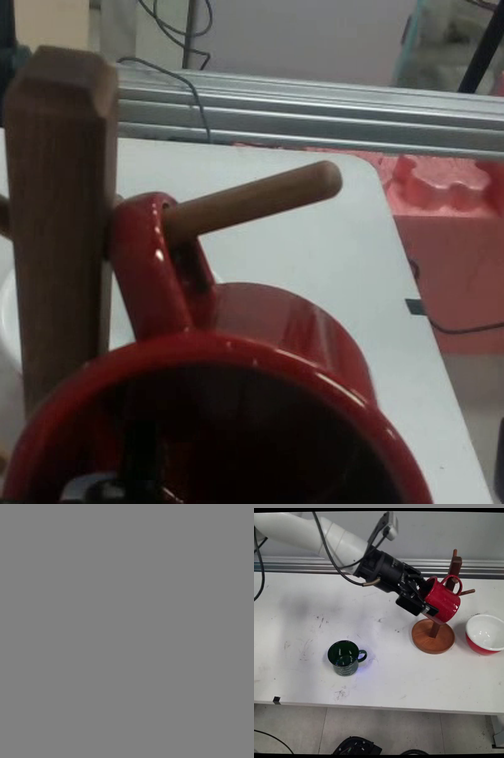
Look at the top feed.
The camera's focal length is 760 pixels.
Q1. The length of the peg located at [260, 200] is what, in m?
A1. Estimated 0.045 meters.

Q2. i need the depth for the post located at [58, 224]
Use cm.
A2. Its depth is about 18.2 centimeters.

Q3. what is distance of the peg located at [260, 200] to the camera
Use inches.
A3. It's roughly 7.2 inches from the lens.

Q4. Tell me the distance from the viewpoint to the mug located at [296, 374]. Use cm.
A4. Close to 16.5 centimeters.

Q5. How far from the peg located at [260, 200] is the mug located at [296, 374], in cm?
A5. I get 4.5 centimeters.

